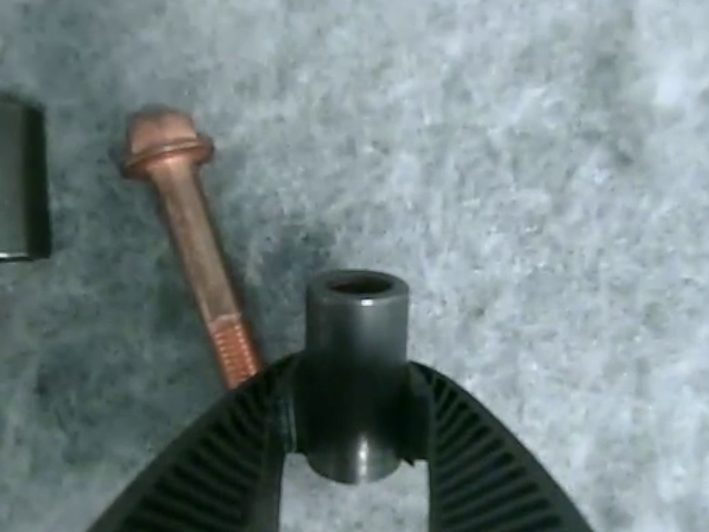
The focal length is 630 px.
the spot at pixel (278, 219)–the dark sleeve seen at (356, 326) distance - 4.7 centimeters
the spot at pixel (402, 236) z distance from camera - 14.1 centimeters
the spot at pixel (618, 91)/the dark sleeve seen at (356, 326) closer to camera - the dark sleeve seen at (356, 326)
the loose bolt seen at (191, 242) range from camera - 13.9 centimeters
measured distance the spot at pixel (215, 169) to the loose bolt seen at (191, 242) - 1.9 centimeters
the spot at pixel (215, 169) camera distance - 14.8 centimeters
